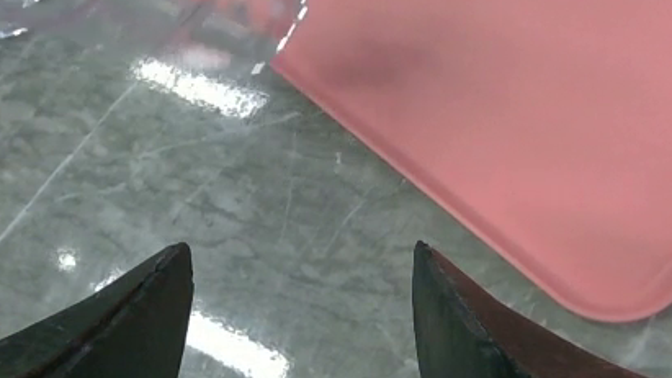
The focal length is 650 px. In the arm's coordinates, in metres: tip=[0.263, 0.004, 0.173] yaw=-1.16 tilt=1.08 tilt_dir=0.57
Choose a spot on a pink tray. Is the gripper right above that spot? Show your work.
Pink tray: pixel (514, 36)
Where the gripper would land: (410, 279)
Offset right in the image ≈ 0.053 m
Offset up in the image ≈ 0.115 m
Image right, in the arm's axes = (cos(yaw), sin(yaw)) = (cos(-1.16), sin(-1.16)) = (0.399, -0.917)
Image up, in the arm's axes = (-sin(yaw), cos(yaw)) = (0.917, 0.399)
Move = offset right × image right + offset up × image up = 0.053 × (0.399, -0.917) + 0.115 × (0.917, 0.399) = (0.127, -0.003) m
New position = tip + move = (0.263, 0.004) + (0.127, -0.003) = (0.390, 0.001) m
Distance to move = √(0.127² + (-0.003)²) = 0.127 m
Lined up (within 0.02 m)? 0.127 ≥ 0.02, so no
